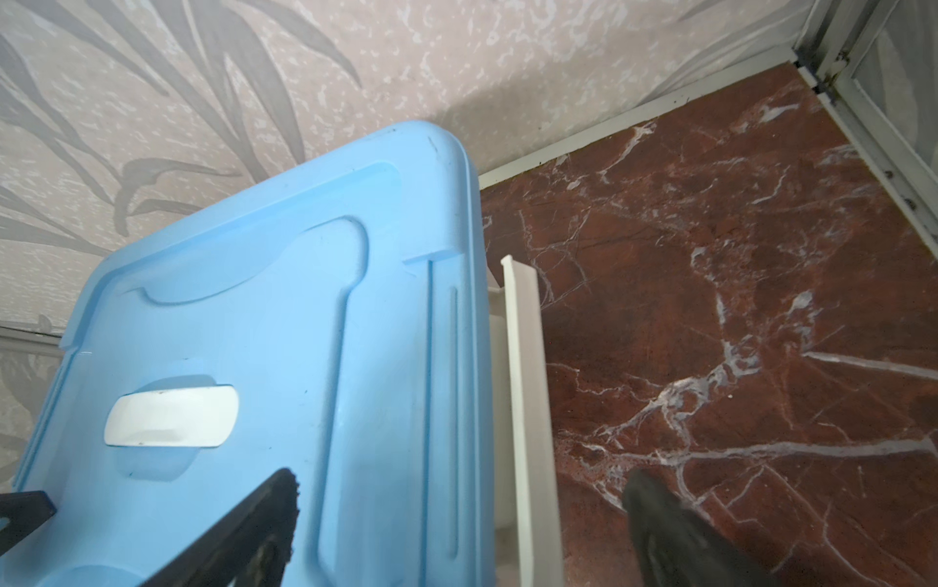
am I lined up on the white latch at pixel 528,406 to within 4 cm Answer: Yes.
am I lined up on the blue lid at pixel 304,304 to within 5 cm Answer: No.
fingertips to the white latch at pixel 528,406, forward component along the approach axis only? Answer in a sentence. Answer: Along where the gripper points, the separation between its tips and the white latch at pixel 528,406 is 1.5 cm.
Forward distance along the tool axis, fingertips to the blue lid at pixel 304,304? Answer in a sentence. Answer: Only counting the approach direction, the blue lid at pixel 304,304 is forward of the fingertip plane by 6.6 cm.
